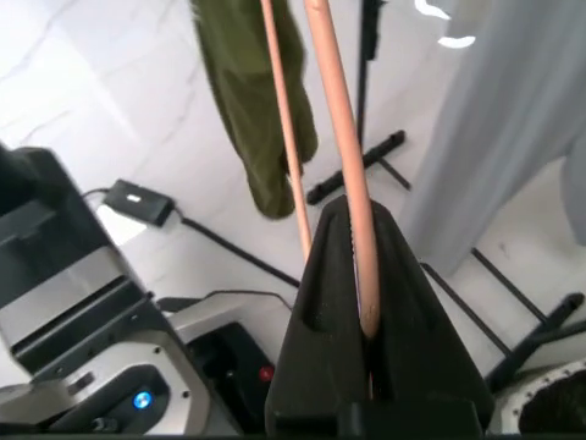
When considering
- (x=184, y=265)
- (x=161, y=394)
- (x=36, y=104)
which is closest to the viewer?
(x=161, y=394)

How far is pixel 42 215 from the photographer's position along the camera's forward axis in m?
0.527

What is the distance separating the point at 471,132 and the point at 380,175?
710 mm

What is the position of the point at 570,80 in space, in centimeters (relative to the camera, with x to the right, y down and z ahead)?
(33.4, -16.8, 44.9)

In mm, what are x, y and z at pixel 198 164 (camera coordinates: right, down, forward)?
(-327, -194, 1396)

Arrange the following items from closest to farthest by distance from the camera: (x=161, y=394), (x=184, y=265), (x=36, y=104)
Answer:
(x=161, y=394)
(x=184, y=265)
(x=36, y=104)

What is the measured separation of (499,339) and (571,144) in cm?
62.7

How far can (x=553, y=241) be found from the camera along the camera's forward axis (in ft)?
3.601

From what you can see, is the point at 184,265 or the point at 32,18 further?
the point at 32,18

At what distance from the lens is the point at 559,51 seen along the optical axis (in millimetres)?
425

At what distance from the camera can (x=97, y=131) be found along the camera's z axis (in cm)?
149.2

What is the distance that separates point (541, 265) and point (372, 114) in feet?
2.374

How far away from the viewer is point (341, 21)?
1577 mm

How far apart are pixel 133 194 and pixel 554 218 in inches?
52.38

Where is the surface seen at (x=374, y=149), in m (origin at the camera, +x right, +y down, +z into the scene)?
(0.264, -0.228, 1.269)

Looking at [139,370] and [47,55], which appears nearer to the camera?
[139,370]

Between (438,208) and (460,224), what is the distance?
3.45 inches

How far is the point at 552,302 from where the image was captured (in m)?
1.026

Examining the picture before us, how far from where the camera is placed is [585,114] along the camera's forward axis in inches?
20.12

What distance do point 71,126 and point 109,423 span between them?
1.363 metres

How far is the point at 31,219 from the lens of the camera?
0.524 m

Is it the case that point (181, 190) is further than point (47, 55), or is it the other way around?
point (47, 55)

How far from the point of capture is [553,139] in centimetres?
55.7
